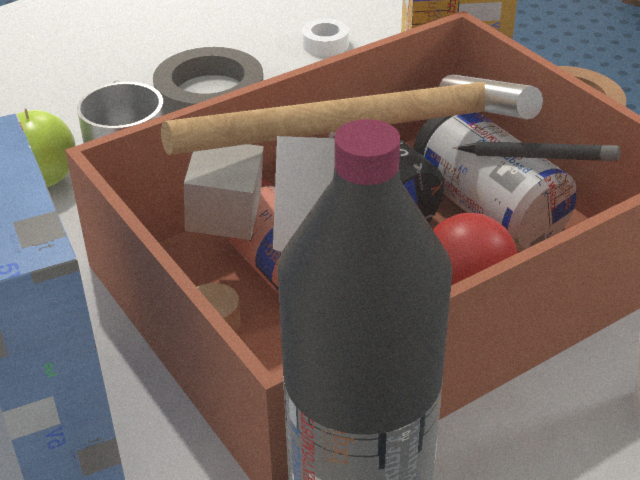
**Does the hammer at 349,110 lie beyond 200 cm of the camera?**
no

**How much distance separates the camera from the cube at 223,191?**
77.2 cm

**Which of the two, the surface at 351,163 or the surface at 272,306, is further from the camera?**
the surface at 272,306

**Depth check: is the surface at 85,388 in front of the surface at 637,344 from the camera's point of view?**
yes

